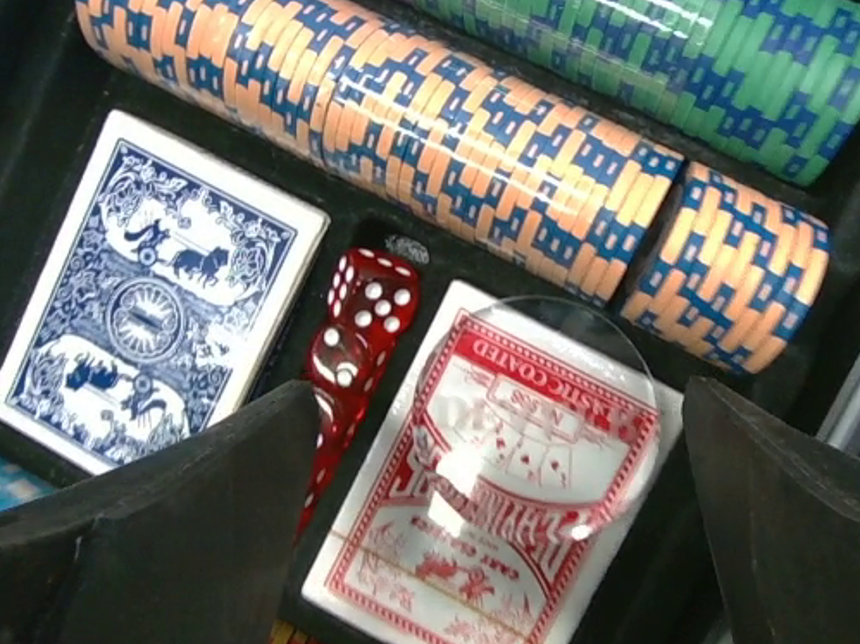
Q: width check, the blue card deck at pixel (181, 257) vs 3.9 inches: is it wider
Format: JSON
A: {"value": false}
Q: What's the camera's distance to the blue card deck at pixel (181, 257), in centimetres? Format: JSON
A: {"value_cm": 17.3}
